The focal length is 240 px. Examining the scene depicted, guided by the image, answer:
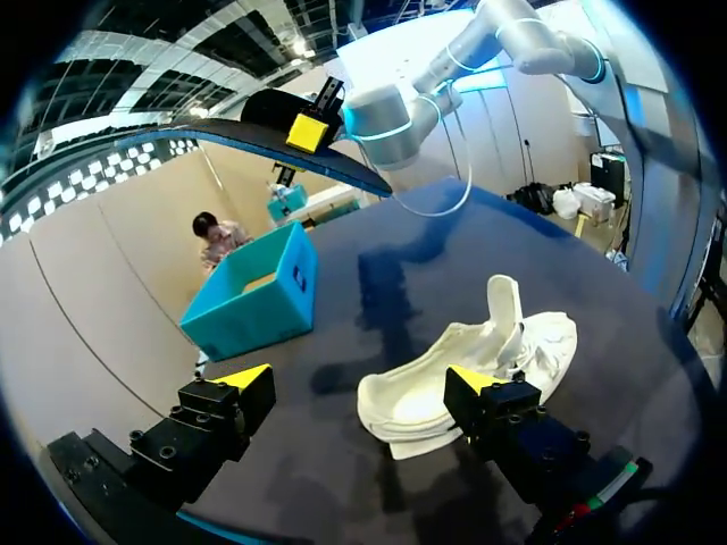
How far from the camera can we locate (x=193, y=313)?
49.8 centimetres

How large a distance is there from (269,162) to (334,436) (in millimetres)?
2529

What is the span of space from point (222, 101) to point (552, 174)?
7.458 m

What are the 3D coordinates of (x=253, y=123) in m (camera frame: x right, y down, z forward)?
(-0.118, -0.170, 0.204)

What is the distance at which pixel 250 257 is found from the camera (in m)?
0.757

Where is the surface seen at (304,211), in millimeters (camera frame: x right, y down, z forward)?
(-446, -529, 1823)

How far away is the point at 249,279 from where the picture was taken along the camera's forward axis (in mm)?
801

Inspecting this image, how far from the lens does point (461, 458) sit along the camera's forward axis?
19.8cm

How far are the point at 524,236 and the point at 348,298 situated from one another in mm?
441

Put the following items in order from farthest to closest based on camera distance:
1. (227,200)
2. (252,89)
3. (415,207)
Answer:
(252,89)
(227,200)
(415,207)

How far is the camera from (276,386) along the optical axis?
38.8 cm

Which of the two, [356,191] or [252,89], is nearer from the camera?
[356,191]

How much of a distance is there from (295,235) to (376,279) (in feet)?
0.844

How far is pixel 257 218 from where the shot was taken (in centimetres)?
256.4

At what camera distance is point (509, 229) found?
50.8 centimetres

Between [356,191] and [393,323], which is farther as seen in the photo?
[356,191]

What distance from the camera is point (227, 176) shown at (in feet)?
7.452

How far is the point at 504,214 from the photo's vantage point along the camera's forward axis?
0.574 meters

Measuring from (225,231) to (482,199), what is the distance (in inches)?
70.81

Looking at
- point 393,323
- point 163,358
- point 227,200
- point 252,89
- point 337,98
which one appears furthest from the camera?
point 252,89

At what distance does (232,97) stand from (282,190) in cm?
562.3

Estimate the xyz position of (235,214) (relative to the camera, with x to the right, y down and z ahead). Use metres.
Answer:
(-1.517, -0.778, 2.553)

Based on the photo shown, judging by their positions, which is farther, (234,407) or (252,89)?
(252,89)
